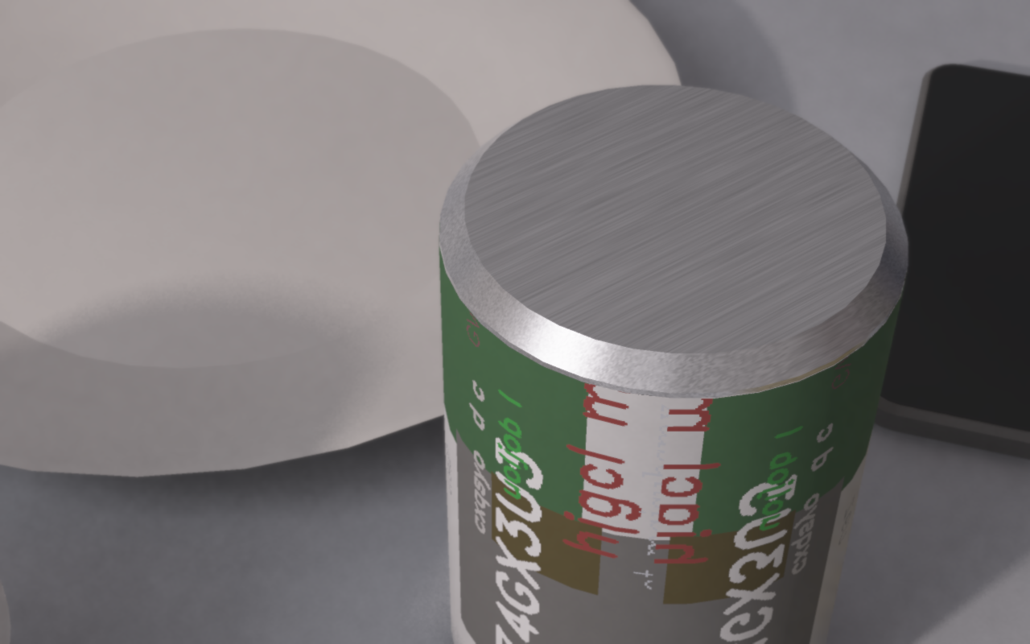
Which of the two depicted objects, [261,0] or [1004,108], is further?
[261,0]

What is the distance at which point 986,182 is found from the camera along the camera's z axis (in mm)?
435

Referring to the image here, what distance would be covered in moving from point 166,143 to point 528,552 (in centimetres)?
21.5

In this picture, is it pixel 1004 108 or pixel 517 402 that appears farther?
pixel 1004 108

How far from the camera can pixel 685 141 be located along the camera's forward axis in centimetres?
27.8

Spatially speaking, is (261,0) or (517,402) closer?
(517,402)

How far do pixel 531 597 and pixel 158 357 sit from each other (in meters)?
0.142

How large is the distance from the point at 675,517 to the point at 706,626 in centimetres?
2.9

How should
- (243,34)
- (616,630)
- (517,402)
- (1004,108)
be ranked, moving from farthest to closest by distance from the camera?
(243,34) > (1004,108) > (616,630) > (517,402)

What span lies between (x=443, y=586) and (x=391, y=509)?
2.4cm

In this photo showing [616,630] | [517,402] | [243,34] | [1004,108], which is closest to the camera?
[517,402]

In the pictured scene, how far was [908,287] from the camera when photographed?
15.94 inches

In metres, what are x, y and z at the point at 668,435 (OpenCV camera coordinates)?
(0.022, 0.017, 0.248)

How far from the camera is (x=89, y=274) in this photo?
1.354 ft

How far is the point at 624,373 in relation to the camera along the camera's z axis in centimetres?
24.3

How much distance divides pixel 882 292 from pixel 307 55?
0.865 ft

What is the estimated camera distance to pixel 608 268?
255mm

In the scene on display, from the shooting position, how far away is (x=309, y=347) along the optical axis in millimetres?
395

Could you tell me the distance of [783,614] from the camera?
0.944 feet

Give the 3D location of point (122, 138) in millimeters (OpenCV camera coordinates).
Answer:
(-105, -49, 453)

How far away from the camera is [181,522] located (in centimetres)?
36.1

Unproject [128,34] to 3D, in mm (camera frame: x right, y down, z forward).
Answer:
(-111, -83, 487)

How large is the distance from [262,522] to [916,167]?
19.4 centimetres
